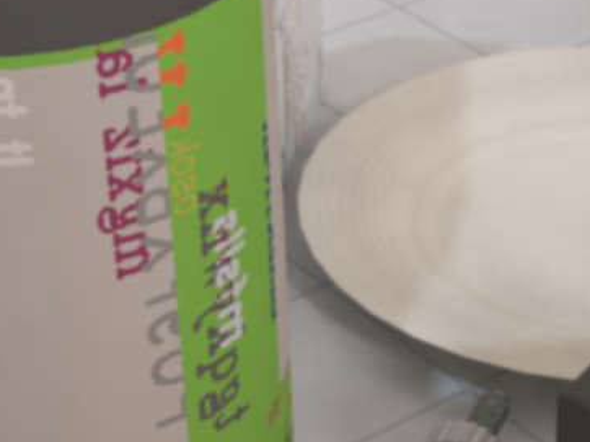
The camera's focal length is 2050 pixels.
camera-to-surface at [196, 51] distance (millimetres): 337
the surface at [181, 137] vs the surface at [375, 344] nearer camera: surface at [181, 137]
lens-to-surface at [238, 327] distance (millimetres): 373
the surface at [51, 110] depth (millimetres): 329
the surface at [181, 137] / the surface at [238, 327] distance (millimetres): 45
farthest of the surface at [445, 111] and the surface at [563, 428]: surface at [445, 111]
